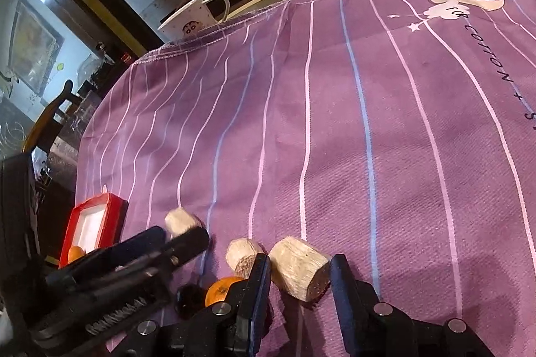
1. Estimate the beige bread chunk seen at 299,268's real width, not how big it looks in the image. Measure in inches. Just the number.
1.4
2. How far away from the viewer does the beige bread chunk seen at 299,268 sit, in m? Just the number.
0.121
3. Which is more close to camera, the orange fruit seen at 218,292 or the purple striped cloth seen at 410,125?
orange fruit
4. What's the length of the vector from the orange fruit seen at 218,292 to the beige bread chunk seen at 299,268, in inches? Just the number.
1.8
